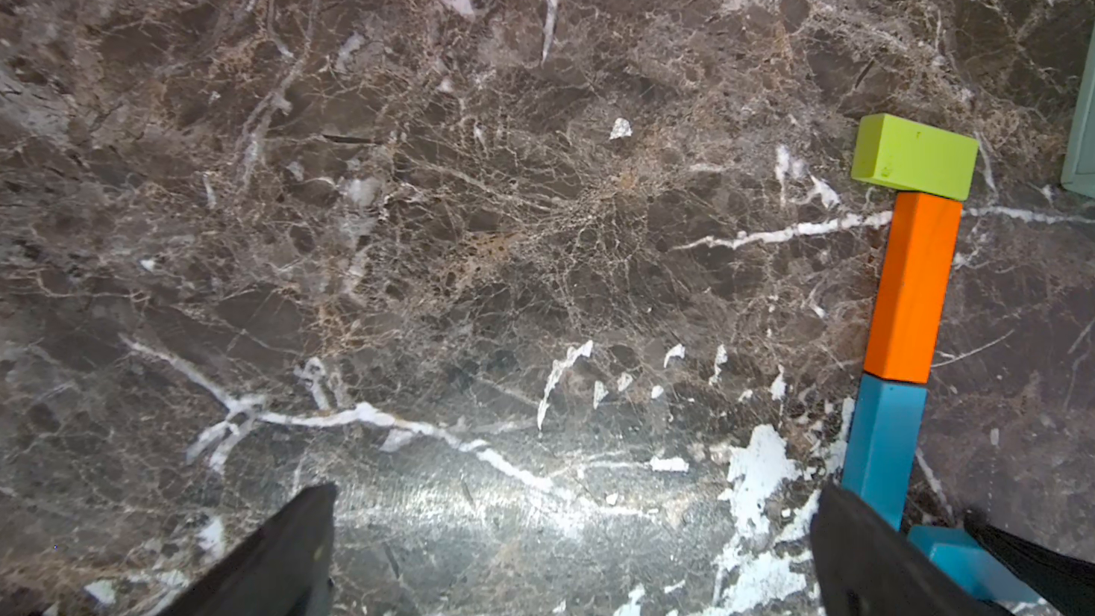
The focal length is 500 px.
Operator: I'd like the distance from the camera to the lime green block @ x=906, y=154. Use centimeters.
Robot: The depth is 24.6 centimeters.
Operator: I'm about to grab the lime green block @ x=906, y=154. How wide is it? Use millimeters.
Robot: 31 millimeters or so.
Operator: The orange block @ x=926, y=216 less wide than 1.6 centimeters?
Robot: no
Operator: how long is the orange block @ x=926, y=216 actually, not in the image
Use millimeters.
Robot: Around 90 millimeters long.
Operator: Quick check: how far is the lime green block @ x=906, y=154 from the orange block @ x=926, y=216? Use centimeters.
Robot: approx 3.2 centimeters
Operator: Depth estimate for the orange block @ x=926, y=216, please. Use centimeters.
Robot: 25.2 centimeters from the camera.
